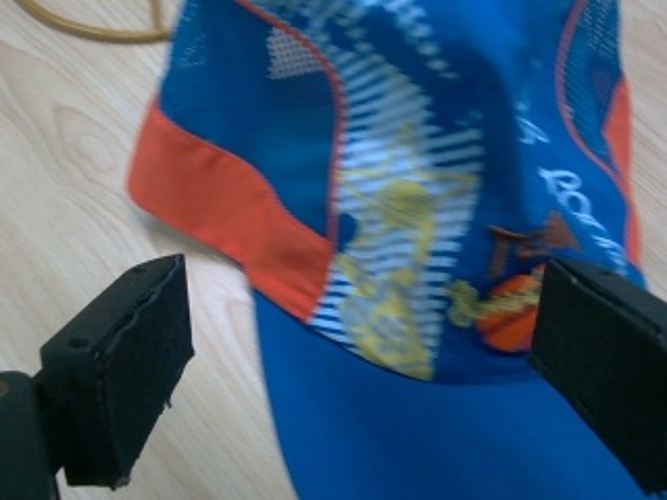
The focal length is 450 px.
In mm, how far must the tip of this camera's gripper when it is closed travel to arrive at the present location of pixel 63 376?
68

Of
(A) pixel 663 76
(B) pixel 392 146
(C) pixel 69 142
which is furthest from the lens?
(A) pixel 663 76

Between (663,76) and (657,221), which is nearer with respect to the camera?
(657,221)

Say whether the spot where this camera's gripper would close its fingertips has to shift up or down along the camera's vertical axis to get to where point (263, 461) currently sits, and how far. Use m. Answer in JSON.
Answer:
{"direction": "down", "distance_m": 0.068}

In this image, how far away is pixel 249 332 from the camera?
0.177 m

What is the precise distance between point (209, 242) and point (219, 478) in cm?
8.6

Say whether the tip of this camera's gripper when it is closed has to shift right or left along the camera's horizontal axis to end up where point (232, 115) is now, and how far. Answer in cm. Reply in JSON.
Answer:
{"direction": "left", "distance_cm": 4.0}

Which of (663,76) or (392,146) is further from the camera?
(663,76)

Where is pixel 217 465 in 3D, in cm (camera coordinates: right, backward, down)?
(-4.1, -15.7, 7.5)

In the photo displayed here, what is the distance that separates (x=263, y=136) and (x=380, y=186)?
45 millimetres

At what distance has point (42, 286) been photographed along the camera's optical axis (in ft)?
0.576

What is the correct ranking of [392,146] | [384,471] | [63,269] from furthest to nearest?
[63,269] → [384,471] → [392,146]

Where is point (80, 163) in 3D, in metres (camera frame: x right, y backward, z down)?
(-0.113, -0.198, -0.039)

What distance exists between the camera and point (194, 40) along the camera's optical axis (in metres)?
0.145

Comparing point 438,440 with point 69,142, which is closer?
point 438,440

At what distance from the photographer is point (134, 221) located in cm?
18.9

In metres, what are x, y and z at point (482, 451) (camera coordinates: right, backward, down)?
(0.053, -0.163, 0.072)

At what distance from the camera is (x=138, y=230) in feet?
0.617

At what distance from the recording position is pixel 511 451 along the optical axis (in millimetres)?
164

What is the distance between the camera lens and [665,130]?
0.772 ft

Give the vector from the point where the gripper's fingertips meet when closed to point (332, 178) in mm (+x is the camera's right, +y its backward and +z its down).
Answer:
(-6, -30, -29)

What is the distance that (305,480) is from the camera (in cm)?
15.5

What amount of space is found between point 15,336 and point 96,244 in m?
0.045

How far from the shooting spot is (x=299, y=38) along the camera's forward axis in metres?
0.129

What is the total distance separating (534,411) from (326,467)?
8.0 cm

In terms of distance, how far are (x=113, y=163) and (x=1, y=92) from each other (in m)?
0.071
